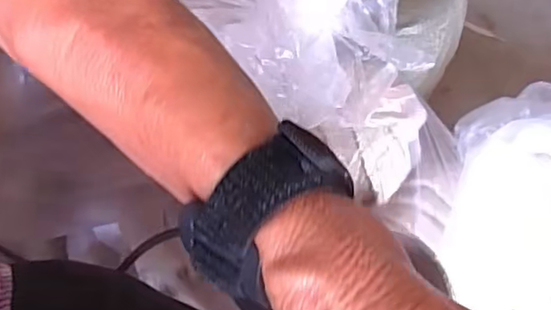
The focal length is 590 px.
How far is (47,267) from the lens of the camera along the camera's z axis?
0.343m

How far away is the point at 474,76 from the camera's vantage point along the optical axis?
799mm

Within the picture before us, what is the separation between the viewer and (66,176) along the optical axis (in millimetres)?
528

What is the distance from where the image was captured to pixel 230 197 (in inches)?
6.94

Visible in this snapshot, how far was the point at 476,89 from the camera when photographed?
2.603 ft

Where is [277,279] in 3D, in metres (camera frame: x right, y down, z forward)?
(0.002, 0.035, 0.167)

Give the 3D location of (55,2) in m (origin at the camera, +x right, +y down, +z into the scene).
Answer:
(-0.073, -0.052, 0.204)

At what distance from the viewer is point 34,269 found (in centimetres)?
34.1

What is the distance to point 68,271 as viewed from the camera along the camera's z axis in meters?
0.338

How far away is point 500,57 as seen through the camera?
0.806 m

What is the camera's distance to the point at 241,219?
17.3 centimetres
